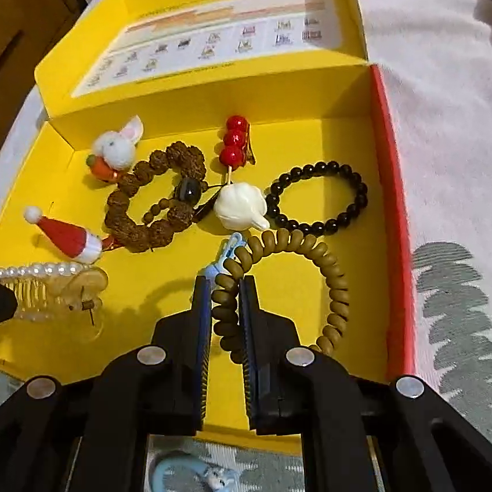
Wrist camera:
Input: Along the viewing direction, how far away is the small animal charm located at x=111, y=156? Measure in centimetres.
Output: It's about 30.9 centimetres away.
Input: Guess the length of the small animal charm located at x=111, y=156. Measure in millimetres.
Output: 65 millimetres or so.
